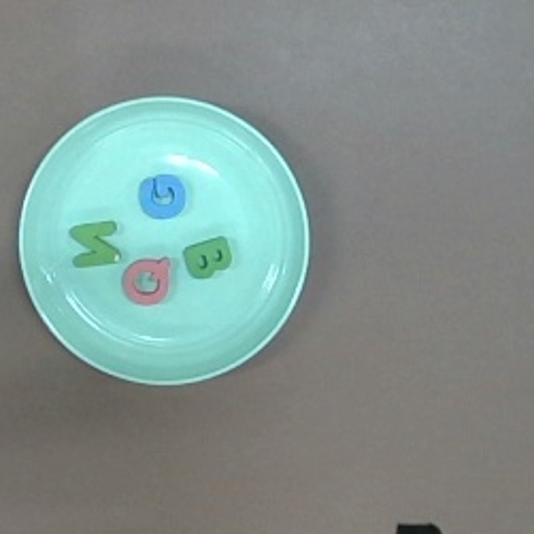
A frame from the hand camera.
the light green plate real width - 198 mm
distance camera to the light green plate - 585 mm
